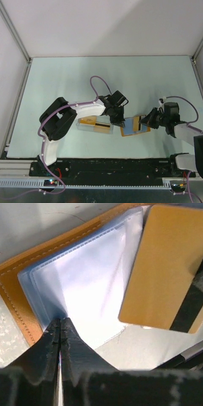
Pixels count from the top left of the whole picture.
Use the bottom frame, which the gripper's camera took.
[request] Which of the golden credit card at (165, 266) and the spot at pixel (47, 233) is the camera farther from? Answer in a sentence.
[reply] Between the golden credit card at (165, 266) and the spot at pixel (47, 233), the one lying at greater depth is the golden credit card at (165, 266).
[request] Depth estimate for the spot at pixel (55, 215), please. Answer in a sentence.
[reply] The spot at pixel (55, 215) sits 4.3 inches from the camera.
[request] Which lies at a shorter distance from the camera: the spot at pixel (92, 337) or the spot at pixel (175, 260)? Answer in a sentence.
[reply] For the spot at pixel (92, 337) versus the spot at pixel (175, 260), closer to the camera is the spot at pixel (175, 260).
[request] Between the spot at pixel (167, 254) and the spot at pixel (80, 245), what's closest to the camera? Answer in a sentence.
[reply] Comparing the spot at pixel (167, 254) and the spot at pixel (80, 245), the smaller distance from the camera belongs to the spot at pixel (80, 245).
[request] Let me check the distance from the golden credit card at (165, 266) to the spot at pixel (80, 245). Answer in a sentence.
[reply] Going straight from the golden credit card at (165, 266) to the spot at pixel (80, 245) covers 2.1 inches.
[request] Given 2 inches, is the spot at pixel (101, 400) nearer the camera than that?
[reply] Yes
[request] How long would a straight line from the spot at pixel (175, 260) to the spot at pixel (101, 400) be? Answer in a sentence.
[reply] Measured point to point, the spot at pixel (175, 260) and the spot at pixel (101, 400) are 5.0 inches apart.
